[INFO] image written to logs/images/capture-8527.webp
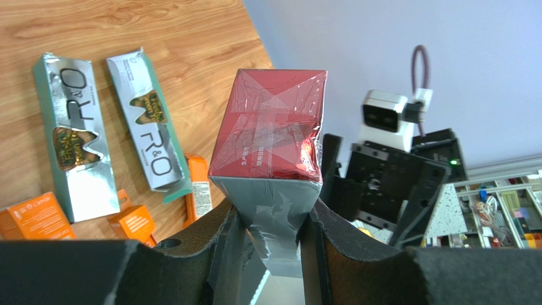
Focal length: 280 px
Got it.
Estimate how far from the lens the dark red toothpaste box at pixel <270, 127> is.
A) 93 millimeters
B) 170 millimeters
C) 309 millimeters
A) 93 millimeters
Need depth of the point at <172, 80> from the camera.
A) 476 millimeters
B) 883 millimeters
A) 476 millimeters
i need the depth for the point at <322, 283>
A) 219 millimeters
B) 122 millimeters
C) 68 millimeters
C) 68 millimeters
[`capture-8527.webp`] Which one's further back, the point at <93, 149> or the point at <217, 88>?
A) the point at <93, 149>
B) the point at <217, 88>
B) the point at <217, 88>
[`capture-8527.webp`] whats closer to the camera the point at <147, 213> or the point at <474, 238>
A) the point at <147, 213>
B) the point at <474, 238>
A) the point at <147, 213>
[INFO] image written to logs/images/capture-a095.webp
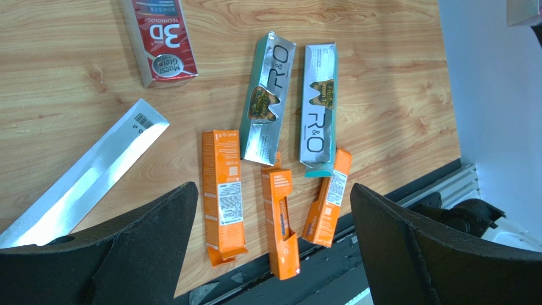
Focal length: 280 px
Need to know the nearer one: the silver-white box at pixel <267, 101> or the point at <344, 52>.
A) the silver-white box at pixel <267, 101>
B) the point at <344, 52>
A) the silver-white box at pixel <267, 101>
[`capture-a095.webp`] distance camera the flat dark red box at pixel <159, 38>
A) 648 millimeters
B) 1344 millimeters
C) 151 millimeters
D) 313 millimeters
D) 313 millimeters
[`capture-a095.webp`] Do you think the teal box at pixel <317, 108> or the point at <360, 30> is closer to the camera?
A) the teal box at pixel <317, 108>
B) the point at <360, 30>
A) the teal box at pixel <317, 108>
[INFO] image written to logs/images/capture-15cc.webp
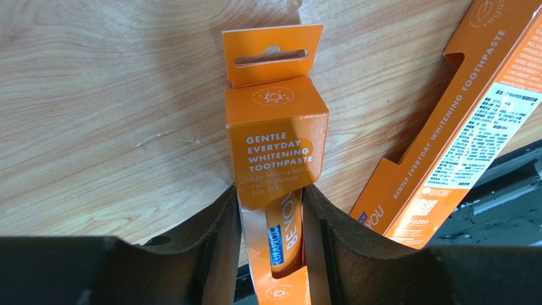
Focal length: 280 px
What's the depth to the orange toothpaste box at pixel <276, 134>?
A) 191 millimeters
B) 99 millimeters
B) 99 millimeters
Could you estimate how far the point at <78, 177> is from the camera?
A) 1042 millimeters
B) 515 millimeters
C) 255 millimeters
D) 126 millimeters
D) 126 millimeters
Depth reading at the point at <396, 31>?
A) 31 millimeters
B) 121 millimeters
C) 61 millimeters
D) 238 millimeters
B) 121 millimeters
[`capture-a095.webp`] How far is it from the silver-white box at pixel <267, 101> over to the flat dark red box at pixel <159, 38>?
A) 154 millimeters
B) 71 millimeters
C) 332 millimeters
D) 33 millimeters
A) 154 millimeters
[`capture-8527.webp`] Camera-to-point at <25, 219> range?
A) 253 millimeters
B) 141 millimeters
A) 253 millimeters
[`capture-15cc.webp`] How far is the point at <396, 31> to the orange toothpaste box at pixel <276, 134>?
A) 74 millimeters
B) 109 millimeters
A) 74 millimeters
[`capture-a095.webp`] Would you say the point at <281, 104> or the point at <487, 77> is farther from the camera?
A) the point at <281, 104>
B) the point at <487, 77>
B) the point at <487, 77>
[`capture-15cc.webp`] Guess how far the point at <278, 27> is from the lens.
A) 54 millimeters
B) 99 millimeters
B) 99 millimeters
